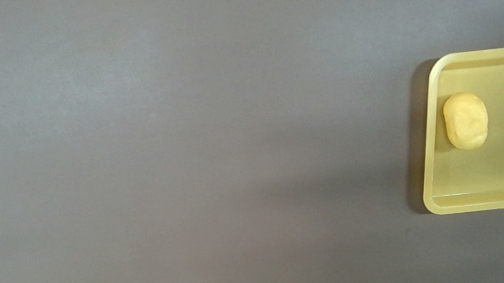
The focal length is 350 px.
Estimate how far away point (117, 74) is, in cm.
54.8
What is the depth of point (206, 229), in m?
0.611
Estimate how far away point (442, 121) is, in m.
0.584
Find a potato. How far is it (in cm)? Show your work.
Location: (464, 109)
Opposite edges: (465, 92), (465, 149)
Apparent size = 149 - 92 = 57 px
Real size ≈ 9.0 cm
Depth = focal length * real size / apparent size = 350 * 9.0 / 57 = 55.3 cm
